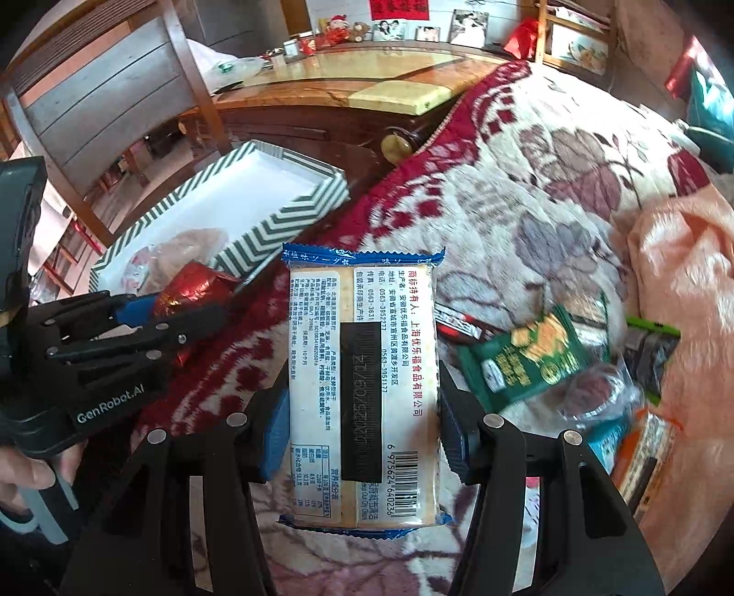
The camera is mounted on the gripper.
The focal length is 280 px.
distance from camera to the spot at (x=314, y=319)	10.3 centimeters
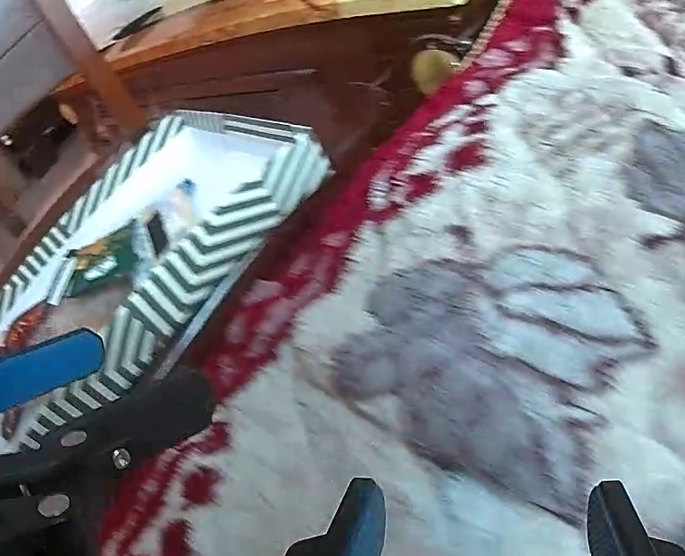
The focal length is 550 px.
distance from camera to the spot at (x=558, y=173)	28.0 centimeters
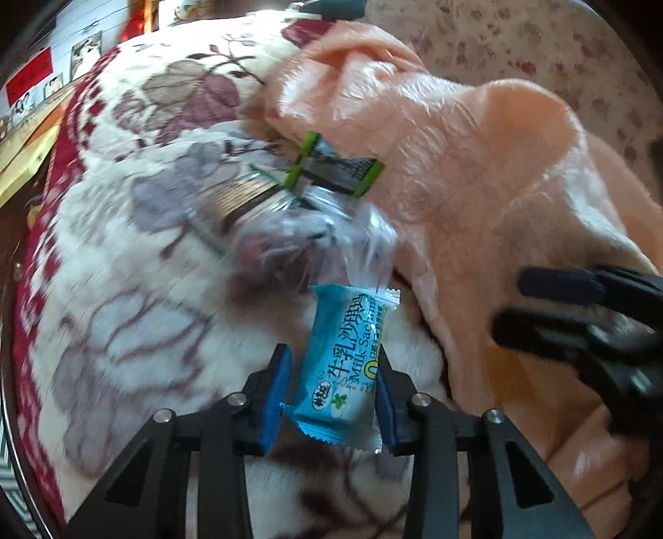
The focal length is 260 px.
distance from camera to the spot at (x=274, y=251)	11.4 centimeters
